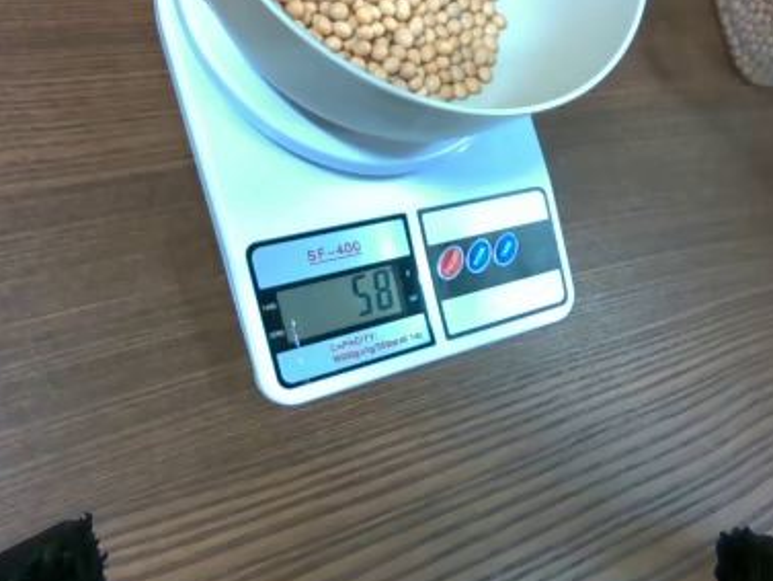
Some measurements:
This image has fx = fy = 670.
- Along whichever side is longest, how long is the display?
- approximately 48 mm
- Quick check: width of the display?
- approximately 20 mm
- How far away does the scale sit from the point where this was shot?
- approximately 269 mm
